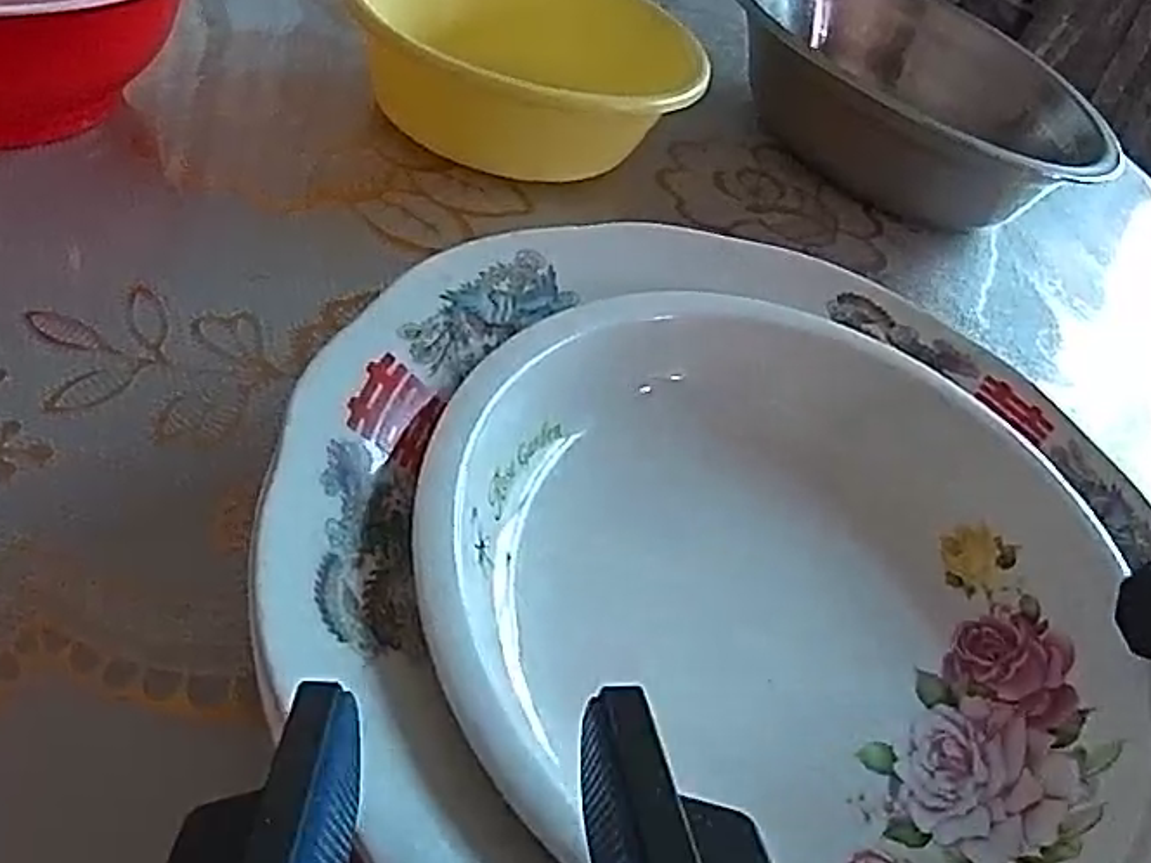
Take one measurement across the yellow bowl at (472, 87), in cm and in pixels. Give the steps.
Real size ≈ 9.3 cm
Edges: (361, 25), (685, 106)
Size in the image = √((685 - 361)² + (106 - 25)²) = 334 px
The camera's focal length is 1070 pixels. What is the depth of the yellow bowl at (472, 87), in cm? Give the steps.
Depth = focal length · real size / size in the image = 1070 · 9.3 / 334 = 29.8 cm
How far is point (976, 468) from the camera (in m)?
0.208
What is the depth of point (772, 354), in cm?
21.5
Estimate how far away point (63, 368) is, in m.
0.219
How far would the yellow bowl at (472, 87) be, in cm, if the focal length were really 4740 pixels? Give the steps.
Depth = focal length · real size / size in the image = 4740 · 9.3 / 334 = 132.0 cm
